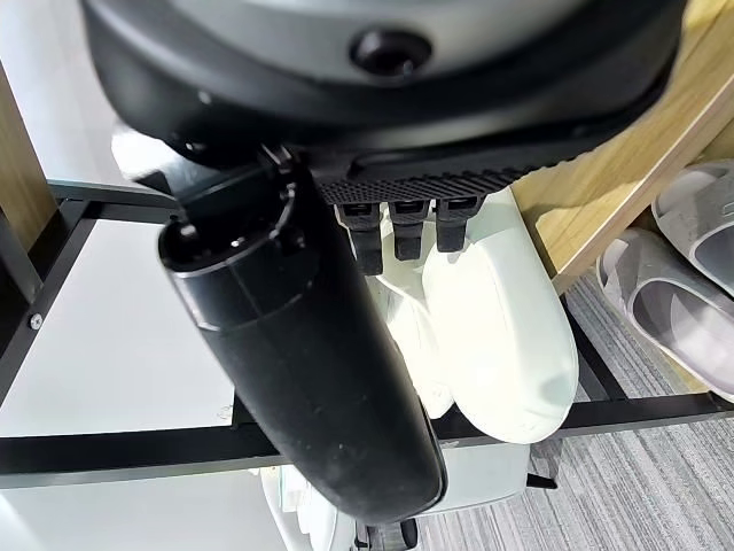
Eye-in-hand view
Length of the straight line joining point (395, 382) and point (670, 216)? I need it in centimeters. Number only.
52.5
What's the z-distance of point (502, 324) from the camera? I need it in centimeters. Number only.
16.4
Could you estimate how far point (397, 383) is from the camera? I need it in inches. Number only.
2.8
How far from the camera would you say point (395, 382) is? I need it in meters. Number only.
0.070
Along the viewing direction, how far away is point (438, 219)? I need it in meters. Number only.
0.142
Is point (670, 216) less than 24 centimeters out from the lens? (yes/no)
no
